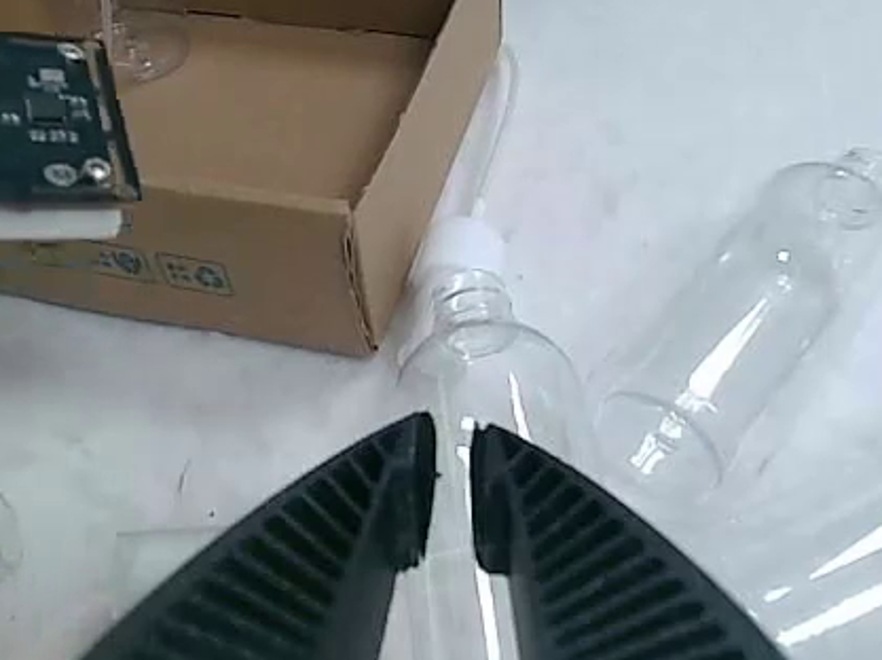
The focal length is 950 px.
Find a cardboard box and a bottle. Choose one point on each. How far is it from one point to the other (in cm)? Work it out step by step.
Cardboard box: at (295, 153), depth: about 35.3 cm
Bottle: at (686, 392), depth: about 26.8 cm
Offset in the image plane: about 15.1 cm
Depth offset = 35.3 - 26.8 = 8.5 cm
Total distance = sqrt(offset in the image plane^2 + depth offset^2) = sqrt(15.1^2 + 8.5^2) = 17.3 cm
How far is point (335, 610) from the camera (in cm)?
9.8
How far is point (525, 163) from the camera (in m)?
0.342
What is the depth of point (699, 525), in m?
0.241
